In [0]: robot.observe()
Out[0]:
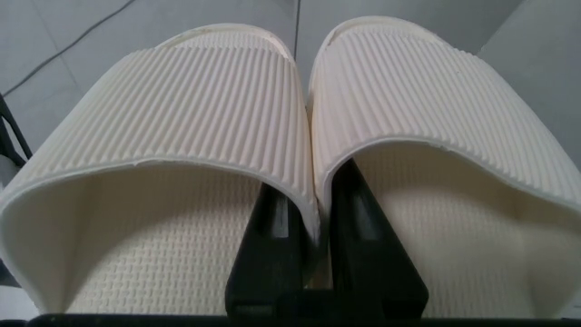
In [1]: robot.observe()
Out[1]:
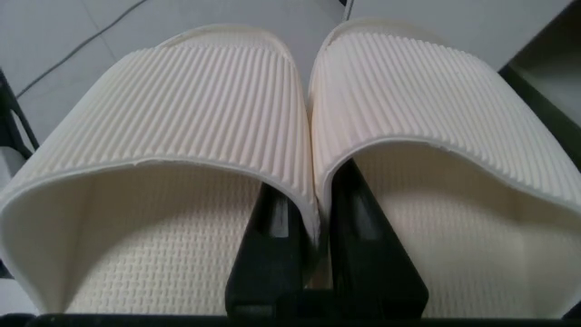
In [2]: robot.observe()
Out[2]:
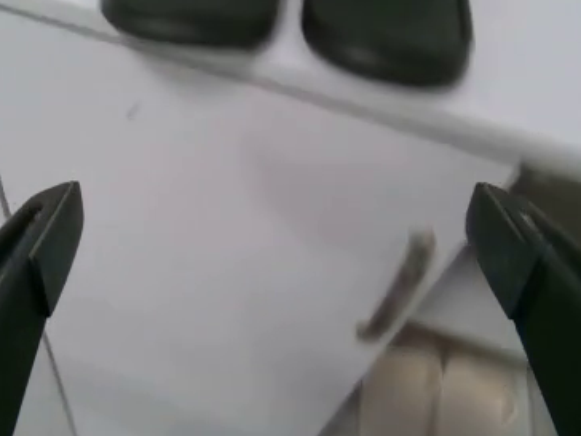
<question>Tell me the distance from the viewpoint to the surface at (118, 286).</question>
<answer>approx. 0.367 meters</answer>
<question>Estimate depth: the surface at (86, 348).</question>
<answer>approx. 0.450 meters</answer>
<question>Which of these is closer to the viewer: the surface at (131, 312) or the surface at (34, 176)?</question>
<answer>the surface at (34, 176)</answer>
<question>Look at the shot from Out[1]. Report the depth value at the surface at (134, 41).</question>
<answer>approx. 0.785 meters</answer>
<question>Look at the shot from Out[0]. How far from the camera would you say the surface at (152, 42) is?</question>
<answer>approx. 0.809 meters</answer>
